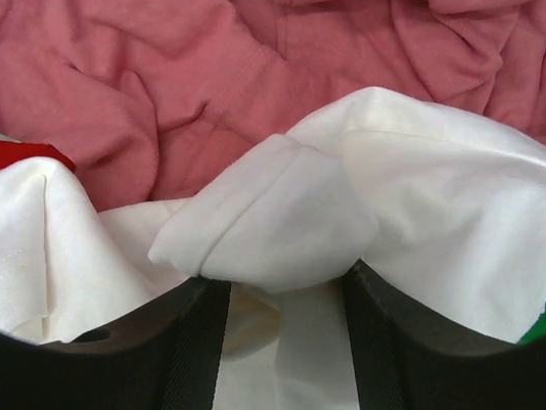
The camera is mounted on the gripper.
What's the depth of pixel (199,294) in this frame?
Looks like 10.2 cm.

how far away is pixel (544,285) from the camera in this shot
It's about 12.5 cm away.

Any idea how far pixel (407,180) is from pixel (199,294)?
Just about 7.8 cm.

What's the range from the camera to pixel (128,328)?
8.0 cm, roughly.

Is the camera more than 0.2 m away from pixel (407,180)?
Nope

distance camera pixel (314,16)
About 18.6 cm.

